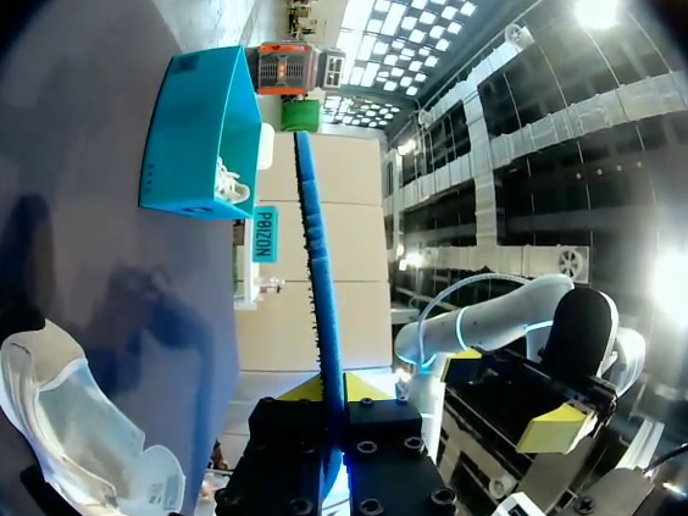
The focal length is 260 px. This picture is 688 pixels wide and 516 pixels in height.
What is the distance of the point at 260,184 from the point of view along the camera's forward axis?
2.420 metres

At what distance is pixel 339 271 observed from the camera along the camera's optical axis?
2.399 meters

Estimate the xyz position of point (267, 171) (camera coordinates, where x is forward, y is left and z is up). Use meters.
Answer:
(2.444, 0.767, 0.889)

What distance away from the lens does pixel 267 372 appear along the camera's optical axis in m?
2.067

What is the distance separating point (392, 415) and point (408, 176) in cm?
889.3

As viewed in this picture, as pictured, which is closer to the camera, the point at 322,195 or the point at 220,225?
the point at 220,225

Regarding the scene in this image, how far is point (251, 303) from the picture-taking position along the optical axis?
5.623ft

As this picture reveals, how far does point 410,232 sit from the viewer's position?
8098 mm

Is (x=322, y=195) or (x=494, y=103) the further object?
(x=494, y=103)

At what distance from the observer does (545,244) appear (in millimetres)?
3957

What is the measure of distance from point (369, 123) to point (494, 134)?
14.704ft

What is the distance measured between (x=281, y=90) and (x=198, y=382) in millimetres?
3741

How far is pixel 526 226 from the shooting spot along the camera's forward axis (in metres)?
4.413

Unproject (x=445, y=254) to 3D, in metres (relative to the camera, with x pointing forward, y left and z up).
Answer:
(6.565, -2.734, 0.124)

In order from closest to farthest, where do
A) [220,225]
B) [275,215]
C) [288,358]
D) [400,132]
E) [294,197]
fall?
[220,225]
[275,215]
[288,358]
[294,197]
[400,132]

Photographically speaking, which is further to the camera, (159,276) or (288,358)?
(288,358)

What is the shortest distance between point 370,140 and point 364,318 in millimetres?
1891

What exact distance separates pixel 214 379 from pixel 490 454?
6354 mm

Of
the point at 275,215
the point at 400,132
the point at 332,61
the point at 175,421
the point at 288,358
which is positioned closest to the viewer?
the point at 175,421

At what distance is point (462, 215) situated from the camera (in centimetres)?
610.9

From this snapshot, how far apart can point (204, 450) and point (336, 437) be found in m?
0.676

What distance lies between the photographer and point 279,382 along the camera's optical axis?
2.071 metres

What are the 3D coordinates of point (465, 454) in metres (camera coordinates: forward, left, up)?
(4.479, -3.079, -4.791)
